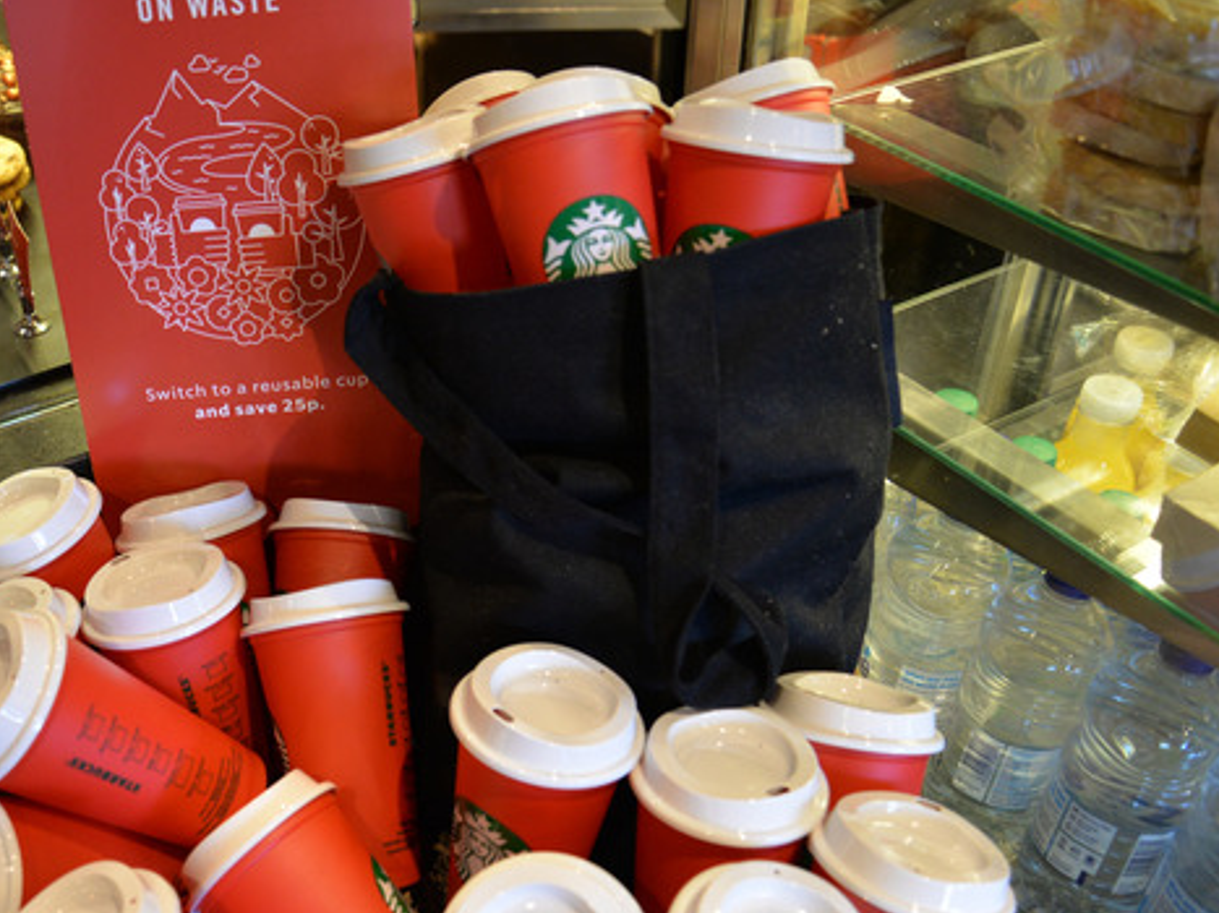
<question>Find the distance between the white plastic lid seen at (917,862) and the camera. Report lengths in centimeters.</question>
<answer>61.3 cm</answer>
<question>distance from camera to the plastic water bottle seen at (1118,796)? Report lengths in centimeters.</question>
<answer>84.7 cm</answer>
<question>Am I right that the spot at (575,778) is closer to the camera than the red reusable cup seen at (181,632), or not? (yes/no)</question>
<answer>Yes</answer>
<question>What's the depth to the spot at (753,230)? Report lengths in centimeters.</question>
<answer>68.0 cm</answer>
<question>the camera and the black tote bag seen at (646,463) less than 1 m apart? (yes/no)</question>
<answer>Yes</answer>
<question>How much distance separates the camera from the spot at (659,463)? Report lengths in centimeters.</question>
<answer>65.7 cm</answer>
